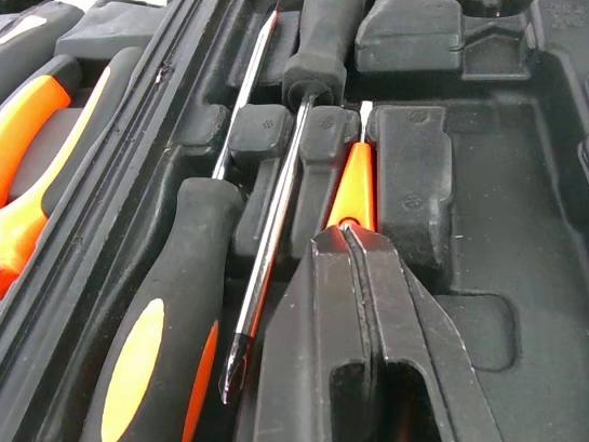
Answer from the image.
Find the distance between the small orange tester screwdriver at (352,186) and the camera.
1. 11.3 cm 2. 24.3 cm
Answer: 1
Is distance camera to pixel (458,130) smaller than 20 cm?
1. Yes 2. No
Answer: 1
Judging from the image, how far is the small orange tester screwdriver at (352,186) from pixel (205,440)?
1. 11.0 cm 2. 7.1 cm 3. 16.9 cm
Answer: 2
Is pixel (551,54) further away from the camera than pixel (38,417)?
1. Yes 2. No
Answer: 1
